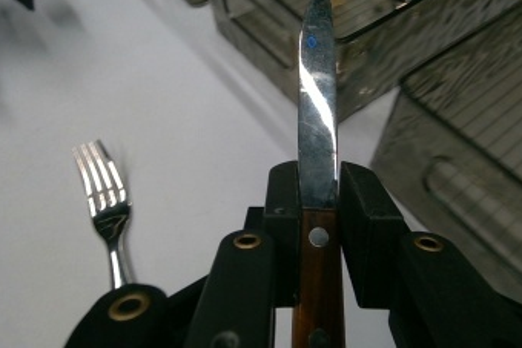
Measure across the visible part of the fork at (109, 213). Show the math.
Physical size ≈ 2.4 cm
Opposite edges: (93, 218), (131, 207)
Apparent size = √((131 − 93)² + (218 − 207)²) = 40 px
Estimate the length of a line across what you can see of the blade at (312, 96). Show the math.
Physical size ≈ 1.1 cm
Opposite edges: (300, 96), (335, 96)
Apparent size = 335 − 300 = 35 px
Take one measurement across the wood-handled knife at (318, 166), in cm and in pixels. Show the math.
Physical size ≈ 1.1 cm
Opposite edges: (298, 166), (338, 166)
Apparent size = 338 − 298 = 40 px
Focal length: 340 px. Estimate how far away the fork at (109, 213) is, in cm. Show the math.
Distance from the camera = focal length × physical size ÷ apparent size = 340 × 2.4 ÷ 40 = 20.4 cm
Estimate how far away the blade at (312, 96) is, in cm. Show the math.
Distance from the camera = focal length × physical size ÷ apparent size = 340 × 1.1 ÷ 35 = 10.7 cm
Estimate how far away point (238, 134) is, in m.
0.235
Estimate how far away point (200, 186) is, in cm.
21.4
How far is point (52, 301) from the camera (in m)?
0.181
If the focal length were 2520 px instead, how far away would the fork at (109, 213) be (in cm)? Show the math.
Distance from the camera = focal length × physical size ÷ apparent size = 2520 × 2.4 ÷ 40 = 151.2 cm
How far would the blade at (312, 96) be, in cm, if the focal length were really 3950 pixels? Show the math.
Distance from the camera = focal length × physical size ÷ apparent size = 3950 × 1.1 ÷ 35 = 124.1 cm
